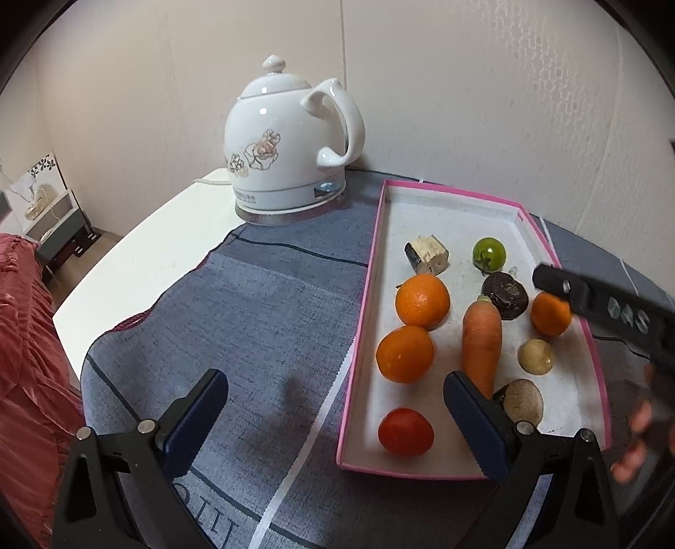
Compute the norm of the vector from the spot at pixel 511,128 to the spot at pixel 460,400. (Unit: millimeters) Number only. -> 345
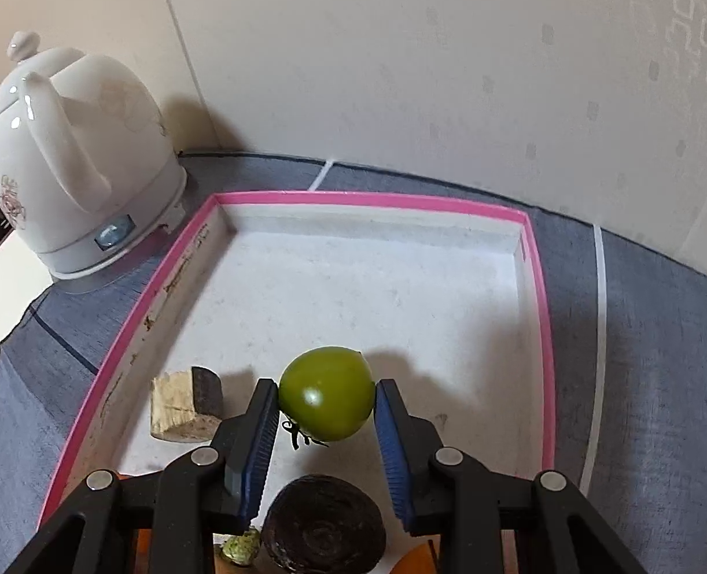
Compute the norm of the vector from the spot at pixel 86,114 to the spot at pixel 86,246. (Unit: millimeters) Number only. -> 89
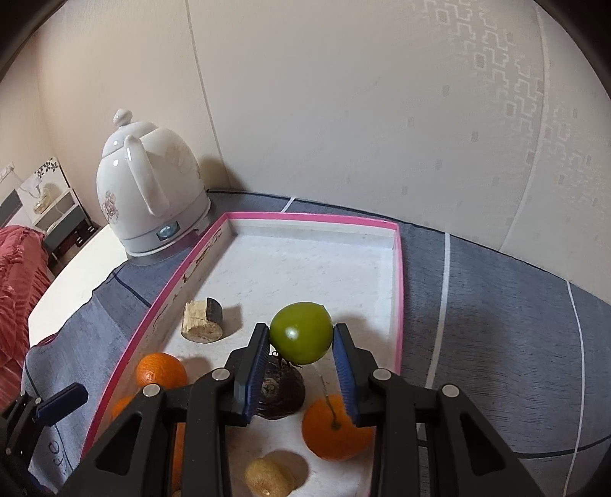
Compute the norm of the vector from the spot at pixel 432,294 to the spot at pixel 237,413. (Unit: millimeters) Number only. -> 179
